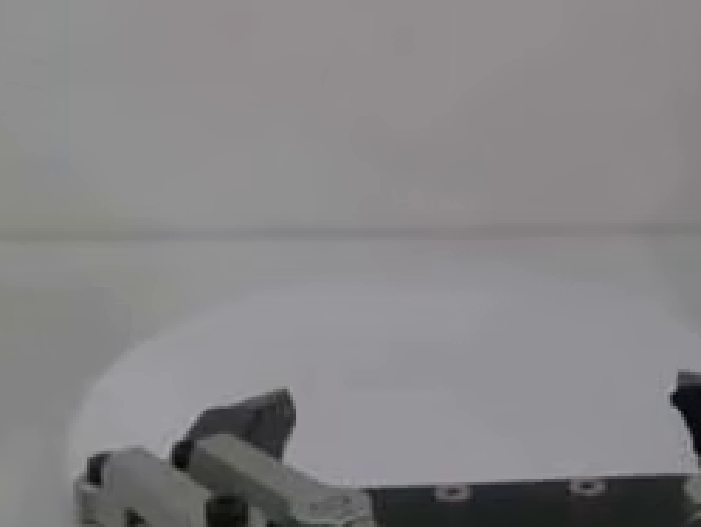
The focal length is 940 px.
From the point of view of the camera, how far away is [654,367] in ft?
1.58

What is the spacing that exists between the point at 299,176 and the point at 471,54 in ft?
0.54

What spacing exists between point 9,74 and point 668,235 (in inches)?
20.78

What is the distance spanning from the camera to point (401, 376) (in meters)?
0.51

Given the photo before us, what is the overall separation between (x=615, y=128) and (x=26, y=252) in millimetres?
462

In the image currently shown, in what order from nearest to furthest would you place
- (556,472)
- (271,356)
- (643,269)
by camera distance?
(556,472)
(271,356)
(643,269)

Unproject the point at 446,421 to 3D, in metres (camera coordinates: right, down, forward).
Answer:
(0.048, 0.077, 0.466)

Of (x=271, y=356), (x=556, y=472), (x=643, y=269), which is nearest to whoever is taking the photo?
(x=556, y=472)

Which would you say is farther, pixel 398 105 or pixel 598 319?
pixel 398 105

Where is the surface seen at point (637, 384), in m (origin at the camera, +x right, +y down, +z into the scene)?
(0.149, 0.062, 0.478)

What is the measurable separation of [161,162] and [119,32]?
10.4 centimetres

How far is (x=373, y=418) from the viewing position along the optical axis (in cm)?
47.3

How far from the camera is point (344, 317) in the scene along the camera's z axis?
0.55 meters

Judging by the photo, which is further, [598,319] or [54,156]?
[54,156]

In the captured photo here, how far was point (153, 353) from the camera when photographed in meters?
0.51

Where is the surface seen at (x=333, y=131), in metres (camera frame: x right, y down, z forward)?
(-0.012, -0.103, 0.724)

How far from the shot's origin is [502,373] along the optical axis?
1.653 feet

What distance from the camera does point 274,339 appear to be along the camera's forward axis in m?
0.54

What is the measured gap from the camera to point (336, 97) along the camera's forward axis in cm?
71.3

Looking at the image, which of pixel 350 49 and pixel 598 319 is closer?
pixel 598 319

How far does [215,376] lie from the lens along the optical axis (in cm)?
50.6

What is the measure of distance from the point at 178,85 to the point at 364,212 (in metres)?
0.17

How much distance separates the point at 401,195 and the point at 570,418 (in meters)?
0.31
